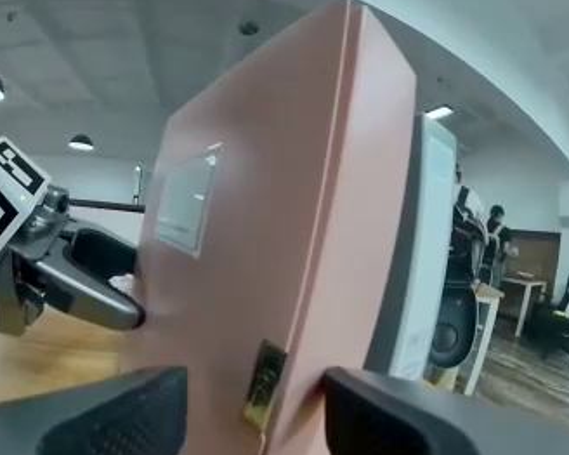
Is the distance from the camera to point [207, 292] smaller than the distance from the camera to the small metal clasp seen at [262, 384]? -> No
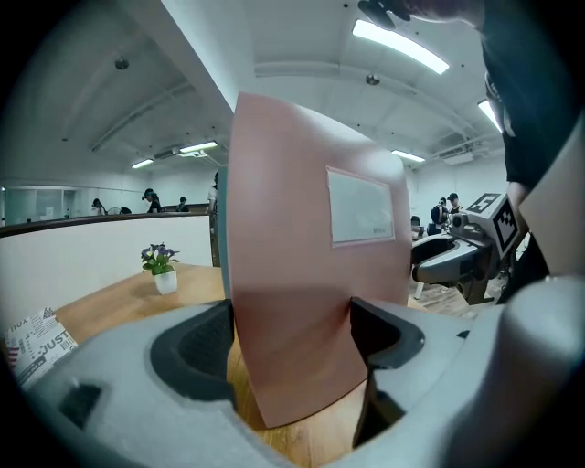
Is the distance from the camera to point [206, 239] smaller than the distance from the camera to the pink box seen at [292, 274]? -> No
